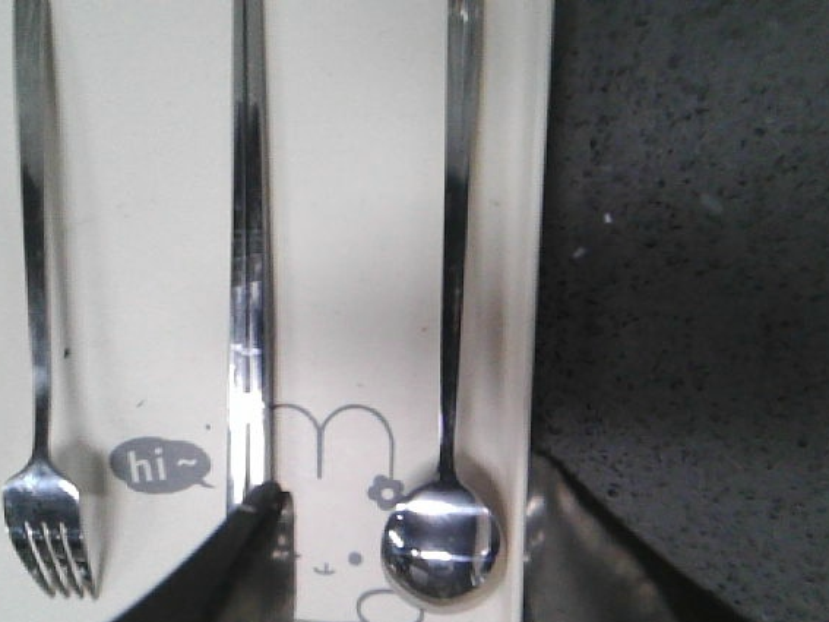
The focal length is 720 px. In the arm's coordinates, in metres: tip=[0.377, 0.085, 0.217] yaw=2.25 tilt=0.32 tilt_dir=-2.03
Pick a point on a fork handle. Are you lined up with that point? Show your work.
Fork handle: at (29, 142)
Where the gripper would land: (461, 417)
Offset right in the picture ≈ -0.126 m
Offset up in the picture ≈ 0.085 m
Picture right, in the arm's axes = (cos(yaw), sin(yaw)) = (cos(2.25), sin(2.25)) = (-0.628, 0.778)
Picture up, in the arm's axes = (-sin(yaw), cos(yaw)) = (-0.778, -0.628)
Move = offset right * picture right + offset up * picture up = -0.126 * (-0.628, 0.778) + 0.085 * (-0.778, -0.628) = (0.013, -0.151) m
New position = tip + move = (0.377, 0.085) + (0.013, -0.151) = (0.390, -0.066) m
Distance to move = sqrt(0.013^2 + (-0.151)^2) = 0.152 m
Lined up (within 0.02 m)? 0.152 >= 0.02, so no
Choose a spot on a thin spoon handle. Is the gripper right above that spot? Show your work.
Thin spoon handle: at (468, 84)
Where the gripper would land: (461, 417)
Offset right in the picture ≈ 0.004 m
Offset up in the picture ≈ 0.096 m
Picture right, in the arm's axes = (cos(yaw), sin(yaw)) = (cos(2.25), sin(2.25)) = (-0.628, 0.778)
Picture up, in the arm's axes = (-sin(yaw), cos(yaw)) = (-0.778, -0.628)
Move = offset right * picture right + offset up * picture up = 0.004 * (-0.628, 0.778) + 0.096 * (-0.778, -0.628) = (-0.077, -0.057) m
New position = tip + move = (0.377, 0.085) + (-0.077, -0.057) = (0.300, 0.028) m
Distance to move = sqrt((-0.077)^2 + (-0.057)^2) = 0.096 m
Lined up (within 0.02 m)? 0.096 >= 0.02, so no
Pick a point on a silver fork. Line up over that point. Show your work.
Silver fork: at (40, 498)
Where the gripper would land: (461, 417)
Offset right in the picture ≈ -0.122 m
Offset up in the picture ≈ -0.021 m
Picture right, in the arm's axes = (cos(yaw), sin(yaw)) = (cos(2.25), sin(2.25)) = (-0.628, 0.778)
Picture up, in the arm's axes = (-sin(yaw), cos(yaw)) = (-0.778, -0.628)
Move = offset right * picture right + offset up * picture up = -0.122 * (-0.628, 0.778) + (-0.021) * (-0.778, -0.628) = (0.093, -0.082) m
New position = tip + move = (0.377, 0.085) + (0.093, -0.082) = (0.470, 0.003) m
Distance to move = sqrt(0.093^2 + (-0.082)^2) = 0.124 m
Lined up before the move (within 0.02 m)? 0.124 >= 0.02, so no
